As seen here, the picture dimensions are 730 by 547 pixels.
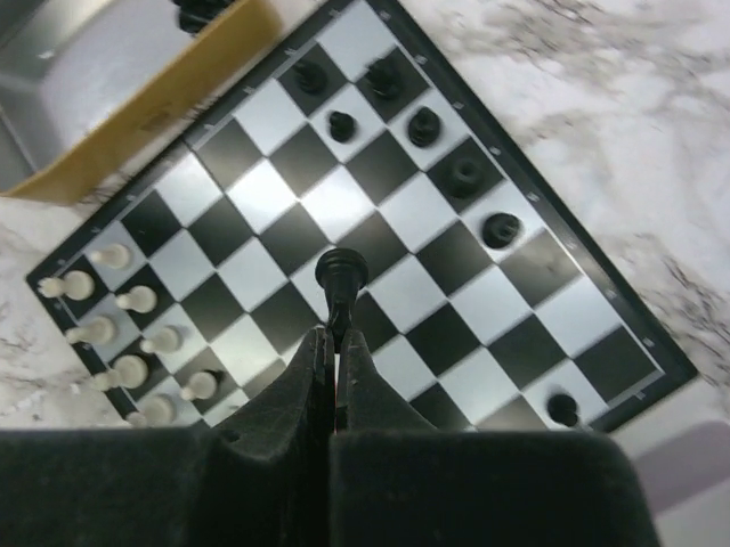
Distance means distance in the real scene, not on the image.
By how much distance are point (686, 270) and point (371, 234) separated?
6.70 inches

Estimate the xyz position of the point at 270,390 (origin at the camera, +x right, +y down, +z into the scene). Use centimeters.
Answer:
(-1.8, 2.3, 9.5)

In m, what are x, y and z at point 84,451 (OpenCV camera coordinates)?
(-0.019, 0.012, 0.032)

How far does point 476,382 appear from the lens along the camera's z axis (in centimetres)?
26.9

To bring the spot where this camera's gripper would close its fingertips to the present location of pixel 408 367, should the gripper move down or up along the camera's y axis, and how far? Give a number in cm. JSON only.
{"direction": "down", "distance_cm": 3.2}

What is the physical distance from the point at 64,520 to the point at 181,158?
0.945 ft

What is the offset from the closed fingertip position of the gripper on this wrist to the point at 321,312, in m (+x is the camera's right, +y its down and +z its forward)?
(-0.017, 0.002, 0.132)

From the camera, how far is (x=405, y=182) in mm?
270

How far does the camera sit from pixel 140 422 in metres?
0.297

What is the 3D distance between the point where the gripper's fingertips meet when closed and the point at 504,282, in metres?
0.142

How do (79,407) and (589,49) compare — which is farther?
(79,407)

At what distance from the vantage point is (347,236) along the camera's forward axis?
0.907 ft

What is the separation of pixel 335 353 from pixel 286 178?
179 millimetres

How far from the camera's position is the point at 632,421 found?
0.259m

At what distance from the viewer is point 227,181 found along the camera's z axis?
0.286m

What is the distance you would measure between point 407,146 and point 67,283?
220 millimetres

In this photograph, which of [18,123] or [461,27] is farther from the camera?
[18,123]

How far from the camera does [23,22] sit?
1.029 ft

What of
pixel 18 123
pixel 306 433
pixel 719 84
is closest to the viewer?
pixel 306 433

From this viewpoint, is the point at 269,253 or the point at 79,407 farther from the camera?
the point at 79,407

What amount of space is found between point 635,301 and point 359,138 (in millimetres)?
169

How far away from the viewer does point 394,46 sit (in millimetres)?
268

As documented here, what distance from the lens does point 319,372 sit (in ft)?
0.342

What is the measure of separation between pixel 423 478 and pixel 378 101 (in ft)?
0.860

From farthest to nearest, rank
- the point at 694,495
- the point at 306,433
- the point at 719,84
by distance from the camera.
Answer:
the point at 719,84 > the point at 694,495 > the point at 306,433

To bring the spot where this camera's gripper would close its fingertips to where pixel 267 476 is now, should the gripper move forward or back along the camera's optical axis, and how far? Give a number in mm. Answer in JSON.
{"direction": "back", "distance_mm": 104}

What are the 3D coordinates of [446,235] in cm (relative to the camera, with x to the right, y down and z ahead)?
(4.4, -2.1, 26.8)
